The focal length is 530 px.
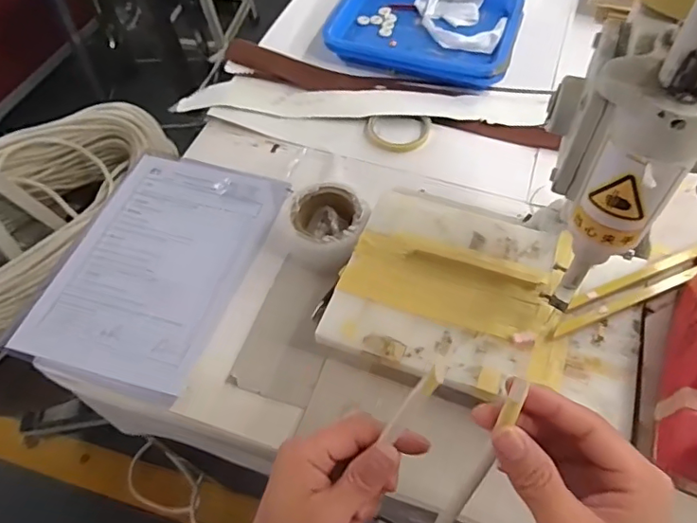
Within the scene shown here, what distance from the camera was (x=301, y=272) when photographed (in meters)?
0.619

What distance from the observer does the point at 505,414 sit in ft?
0.907

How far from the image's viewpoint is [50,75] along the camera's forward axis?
170.9 centimetres

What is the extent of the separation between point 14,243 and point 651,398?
1.015m

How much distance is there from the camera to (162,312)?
1.977 ft

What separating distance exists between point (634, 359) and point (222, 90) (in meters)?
0.632

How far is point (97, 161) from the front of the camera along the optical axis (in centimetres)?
101.4

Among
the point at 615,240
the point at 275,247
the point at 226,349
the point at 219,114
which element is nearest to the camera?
the point at 615,240

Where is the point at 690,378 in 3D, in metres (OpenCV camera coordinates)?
(0.279, 0.095, 0.416)

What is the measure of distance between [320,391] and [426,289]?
151 mm

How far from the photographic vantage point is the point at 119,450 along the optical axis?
3.964 ft

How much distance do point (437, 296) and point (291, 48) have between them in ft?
1.626

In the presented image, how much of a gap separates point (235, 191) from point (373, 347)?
11.93 inches

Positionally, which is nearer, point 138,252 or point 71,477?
point 138,252

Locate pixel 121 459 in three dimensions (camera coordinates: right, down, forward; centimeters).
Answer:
(-50.1, 43.8, 120.2)

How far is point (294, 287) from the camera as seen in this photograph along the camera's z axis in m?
0.610

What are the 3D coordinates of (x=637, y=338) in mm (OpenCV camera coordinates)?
(276, 73, 488)

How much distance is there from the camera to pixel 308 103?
0.774m

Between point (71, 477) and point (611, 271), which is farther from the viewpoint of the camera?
point (71, 477)

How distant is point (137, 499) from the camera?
1.168 meters

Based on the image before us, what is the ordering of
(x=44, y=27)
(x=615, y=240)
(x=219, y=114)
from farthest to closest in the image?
(x=44, y=27), (x=219, y=114), (x=615, y=240)

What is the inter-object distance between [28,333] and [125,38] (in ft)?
5.269

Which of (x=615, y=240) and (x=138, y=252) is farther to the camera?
(x=138, y=252)
